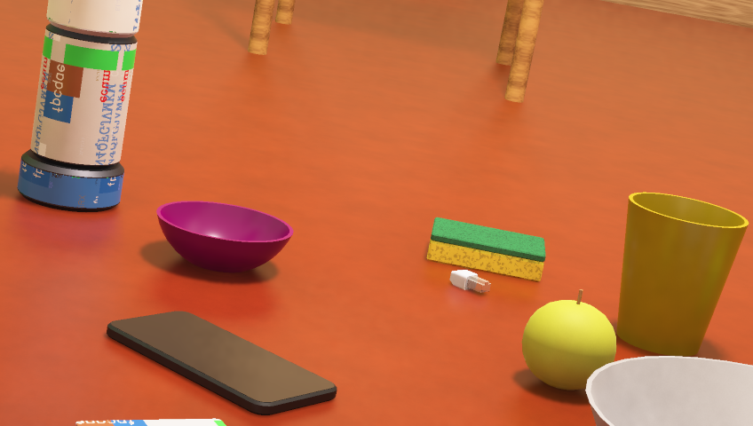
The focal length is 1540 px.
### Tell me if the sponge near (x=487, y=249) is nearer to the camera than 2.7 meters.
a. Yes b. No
a. Yes

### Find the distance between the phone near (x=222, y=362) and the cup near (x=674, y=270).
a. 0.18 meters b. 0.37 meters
b. 0.37 meters

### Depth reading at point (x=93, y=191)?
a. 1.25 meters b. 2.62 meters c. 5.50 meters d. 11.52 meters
a. 1.25 meters

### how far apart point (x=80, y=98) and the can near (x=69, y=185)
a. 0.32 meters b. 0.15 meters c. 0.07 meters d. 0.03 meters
c. 0.07 meters

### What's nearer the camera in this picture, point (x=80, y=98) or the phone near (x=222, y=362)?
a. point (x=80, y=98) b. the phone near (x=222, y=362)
b. the phone near (x=222, y=362)

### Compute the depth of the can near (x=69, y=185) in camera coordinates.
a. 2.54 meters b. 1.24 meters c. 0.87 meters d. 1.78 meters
b. 1.24 meters

